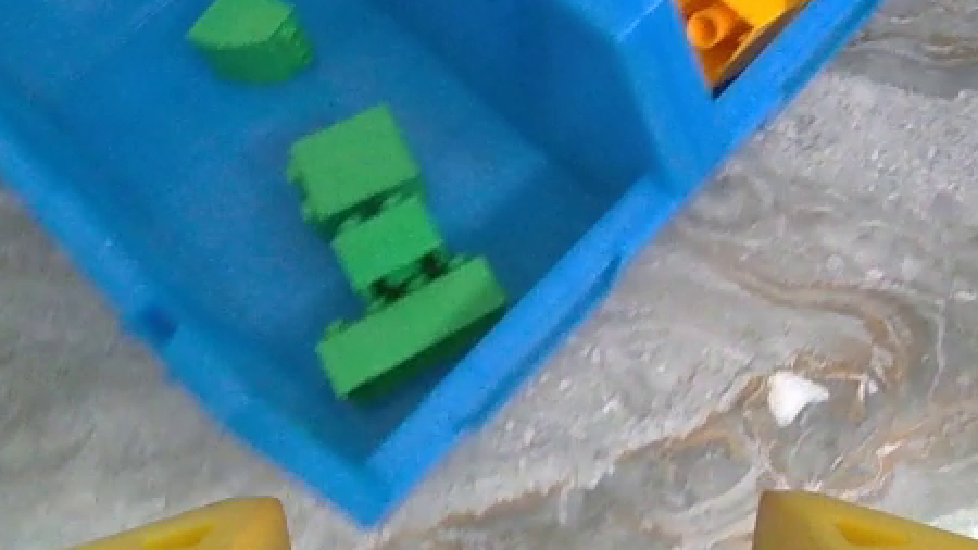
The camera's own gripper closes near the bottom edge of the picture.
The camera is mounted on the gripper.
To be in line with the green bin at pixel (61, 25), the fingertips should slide 174 millimetres left.
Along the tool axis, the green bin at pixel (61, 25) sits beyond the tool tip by 254 millimetres.
